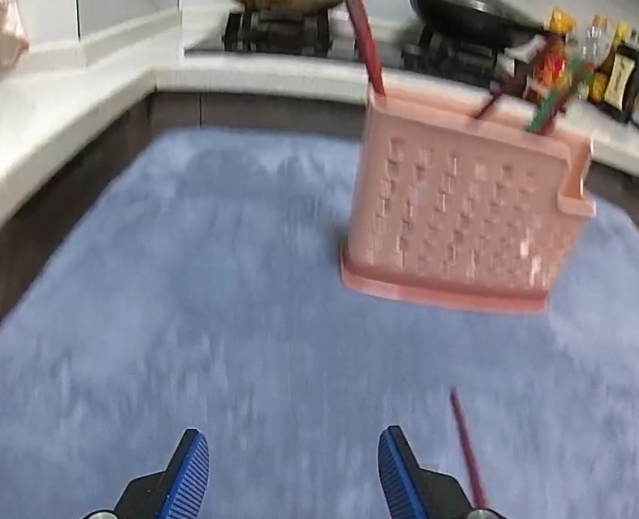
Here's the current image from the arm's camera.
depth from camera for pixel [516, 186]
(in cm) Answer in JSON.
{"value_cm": 27.9}
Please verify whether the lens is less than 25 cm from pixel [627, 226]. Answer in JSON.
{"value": false}
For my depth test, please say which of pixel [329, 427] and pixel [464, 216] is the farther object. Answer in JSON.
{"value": "pixel [464, 216]"}
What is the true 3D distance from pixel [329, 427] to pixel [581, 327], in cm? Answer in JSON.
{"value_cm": 25.5}
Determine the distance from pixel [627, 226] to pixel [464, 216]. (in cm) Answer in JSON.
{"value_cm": 42.8}
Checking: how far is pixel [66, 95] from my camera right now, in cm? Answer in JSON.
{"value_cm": 52.2}
